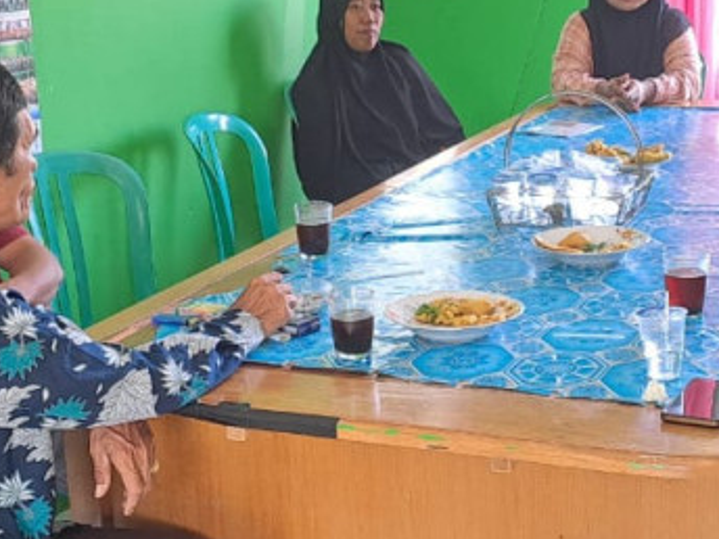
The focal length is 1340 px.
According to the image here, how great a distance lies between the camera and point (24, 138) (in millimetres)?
1728

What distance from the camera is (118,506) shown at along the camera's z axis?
6.67 ft

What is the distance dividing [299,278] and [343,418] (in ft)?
2.17

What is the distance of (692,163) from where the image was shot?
306 centimetres

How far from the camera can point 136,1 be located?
357cm

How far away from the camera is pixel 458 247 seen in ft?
7.99

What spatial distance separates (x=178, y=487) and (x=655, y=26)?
272 centimetres

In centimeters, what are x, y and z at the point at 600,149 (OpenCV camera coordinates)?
(57, -28, 315)

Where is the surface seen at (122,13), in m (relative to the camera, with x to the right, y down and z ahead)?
(-0.61, -0.67, 3.52)

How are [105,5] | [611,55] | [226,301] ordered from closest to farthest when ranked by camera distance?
[226,301]
[105,5]
[611,55]

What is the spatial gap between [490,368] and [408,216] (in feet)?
3.11

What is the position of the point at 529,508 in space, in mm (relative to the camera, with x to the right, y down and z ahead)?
(224, 314, 1754)

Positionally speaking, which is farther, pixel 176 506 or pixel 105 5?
pixel 105 5

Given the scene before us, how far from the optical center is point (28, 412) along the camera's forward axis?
5.25ft

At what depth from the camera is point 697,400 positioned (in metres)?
1.60

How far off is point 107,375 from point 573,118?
2329mm

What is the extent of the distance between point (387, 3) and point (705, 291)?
3859 mm

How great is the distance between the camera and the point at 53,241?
120 inches

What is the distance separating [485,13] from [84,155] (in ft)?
9.56

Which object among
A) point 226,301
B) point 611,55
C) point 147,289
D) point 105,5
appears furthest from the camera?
point 611,55

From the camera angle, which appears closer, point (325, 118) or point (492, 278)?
point (492, 278)

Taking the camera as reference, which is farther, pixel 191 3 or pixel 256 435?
pixel 191 3

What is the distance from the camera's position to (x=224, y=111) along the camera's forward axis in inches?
159
